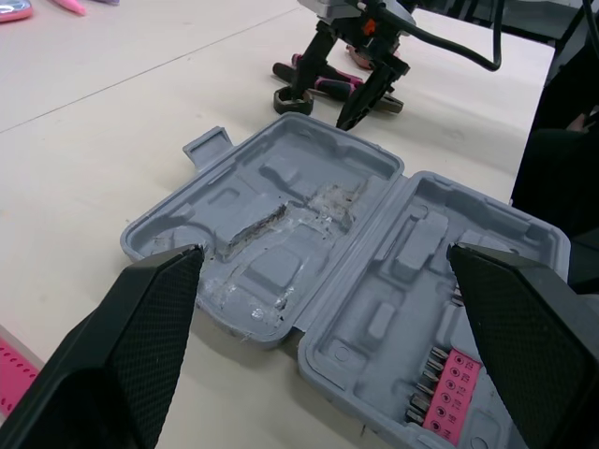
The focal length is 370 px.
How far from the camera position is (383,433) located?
0.170m

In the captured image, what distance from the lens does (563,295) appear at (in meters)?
0.066

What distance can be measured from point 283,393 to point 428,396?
0.074 metres

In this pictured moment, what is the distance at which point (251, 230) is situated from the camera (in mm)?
257

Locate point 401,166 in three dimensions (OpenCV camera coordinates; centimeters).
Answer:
(8.9, -4.7, 30.6)

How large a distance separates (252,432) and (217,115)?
0.291 meters

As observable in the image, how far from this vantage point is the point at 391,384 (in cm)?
19.0

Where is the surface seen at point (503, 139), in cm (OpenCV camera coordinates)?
(23.0, -9.2, 39.9)

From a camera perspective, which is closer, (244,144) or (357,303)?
(357,303)

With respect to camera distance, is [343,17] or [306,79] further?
[306,79]

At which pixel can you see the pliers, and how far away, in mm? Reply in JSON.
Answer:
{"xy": [331, 80], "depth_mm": 420}

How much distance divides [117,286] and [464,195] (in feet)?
0.909

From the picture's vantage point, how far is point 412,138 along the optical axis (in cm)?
38.0

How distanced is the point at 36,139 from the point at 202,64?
20.8cm

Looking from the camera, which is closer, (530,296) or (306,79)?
(530,296)

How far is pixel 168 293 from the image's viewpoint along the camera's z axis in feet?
0.259

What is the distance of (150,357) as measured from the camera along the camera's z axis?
0.069 meters

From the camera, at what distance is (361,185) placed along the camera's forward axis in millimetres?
302
